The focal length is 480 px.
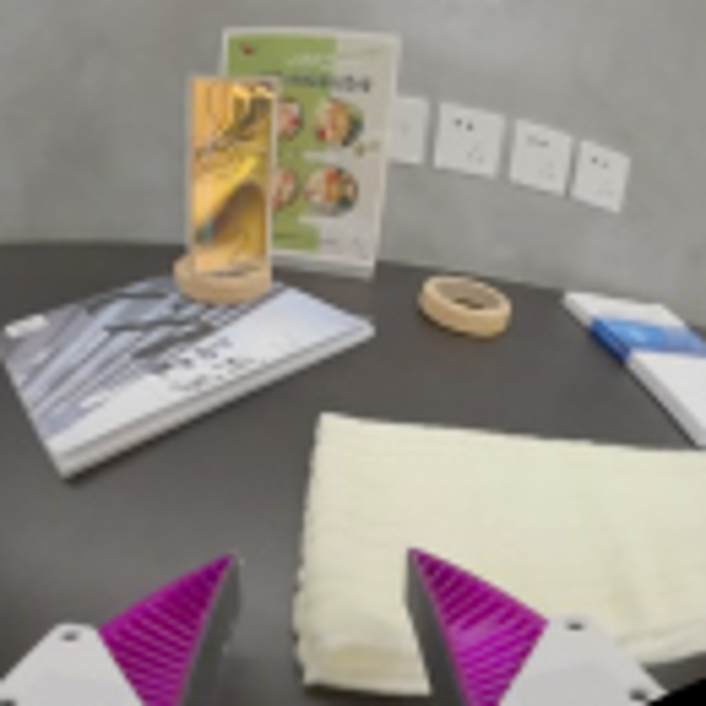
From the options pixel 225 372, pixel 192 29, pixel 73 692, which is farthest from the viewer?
pixel 192 29

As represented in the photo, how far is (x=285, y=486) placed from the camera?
27.7cm

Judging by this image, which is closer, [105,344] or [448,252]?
[105,344]

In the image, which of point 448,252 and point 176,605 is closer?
point 176,605

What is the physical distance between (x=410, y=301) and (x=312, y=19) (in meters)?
0.386

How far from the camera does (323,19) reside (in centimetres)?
49.3

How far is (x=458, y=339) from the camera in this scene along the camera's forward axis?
1.576 ft

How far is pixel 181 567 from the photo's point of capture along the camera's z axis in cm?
21.4

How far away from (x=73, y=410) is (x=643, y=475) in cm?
42.1

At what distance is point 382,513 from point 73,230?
25.27 inches

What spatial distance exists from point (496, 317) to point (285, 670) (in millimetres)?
399

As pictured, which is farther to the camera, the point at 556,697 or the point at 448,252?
the point at 448,252

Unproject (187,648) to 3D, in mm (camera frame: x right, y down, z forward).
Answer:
(-38, 70, 92)

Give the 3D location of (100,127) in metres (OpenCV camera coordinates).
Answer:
(-0.350, -0.328, 0.551)

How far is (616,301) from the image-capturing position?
61.5cm

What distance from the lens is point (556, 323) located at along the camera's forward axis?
55.9 centimetres

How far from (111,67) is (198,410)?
1.738ft

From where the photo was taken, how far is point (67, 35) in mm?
475

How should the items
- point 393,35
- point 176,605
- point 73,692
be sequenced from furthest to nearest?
point 393,35, point 176,605, point 73,692

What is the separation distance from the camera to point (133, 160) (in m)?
0.579

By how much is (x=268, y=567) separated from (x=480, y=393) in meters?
0.241

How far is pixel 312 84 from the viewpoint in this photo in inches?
19.40

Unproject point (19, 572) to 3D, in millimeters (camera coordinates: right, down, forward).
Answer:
(-173, 115, 182)
